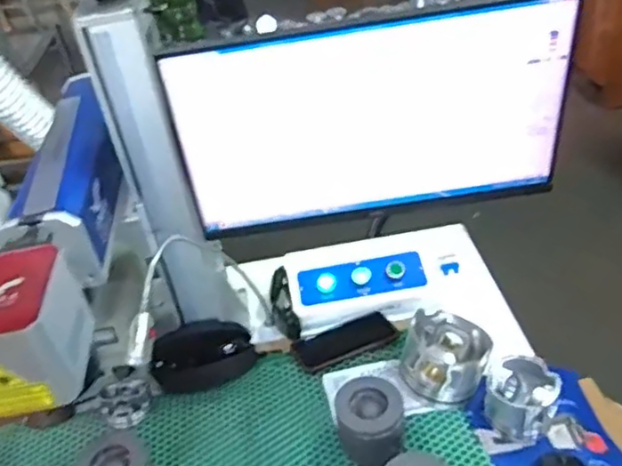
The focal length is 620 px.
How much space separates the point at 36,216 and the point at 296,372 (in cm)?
46.1

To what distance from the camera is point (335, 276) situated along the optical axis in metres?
1.091

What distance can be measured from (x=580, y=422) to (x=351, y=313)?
14.94 inches

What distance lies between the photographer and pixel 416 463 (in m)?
0.730

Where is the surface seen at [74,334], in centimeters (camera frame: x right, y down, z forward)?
(-22.8, 9.8, 59.0)

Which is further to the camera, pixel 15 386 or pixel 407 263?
pixel 407 263

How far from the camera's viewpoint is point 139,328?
737 millimetres

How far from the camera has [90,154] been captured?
0.825 meters

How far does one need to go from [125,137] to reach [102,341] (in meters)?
0.327

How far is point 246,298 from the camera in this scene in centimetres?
114.8

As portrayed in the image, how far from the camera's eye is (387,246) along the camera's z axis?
1.177 m

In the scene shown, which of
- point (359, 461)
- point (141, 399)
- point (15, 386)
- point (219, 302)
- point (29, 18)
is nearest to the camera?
point (15, 386)

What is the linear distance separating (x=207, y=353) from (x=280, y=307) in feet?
0.553

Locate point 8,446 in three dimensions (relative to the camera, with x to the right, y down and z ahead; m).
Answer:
(-0.449, 0.318, 0.907)

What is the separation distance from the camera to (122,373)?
0.995 m

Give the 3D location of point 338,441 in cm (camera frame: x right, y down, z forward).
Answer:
(3.8, 28.6, 85.7)

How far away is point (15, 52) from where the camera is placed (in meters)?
2.474

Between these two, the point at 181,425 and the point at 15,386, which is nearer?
the point at 15,386

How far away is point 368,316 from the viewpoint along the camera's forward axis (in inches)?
41.75

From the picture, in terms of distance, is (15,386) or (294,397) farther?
(294,397)

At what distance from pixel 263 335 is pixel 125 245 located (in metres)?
0.293

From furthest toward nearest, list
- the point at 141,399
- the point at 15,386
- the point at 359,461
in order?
the point at 141,399, the point at 359,461, the point at 15,386

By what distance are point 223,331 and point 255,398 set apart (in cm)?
12.7
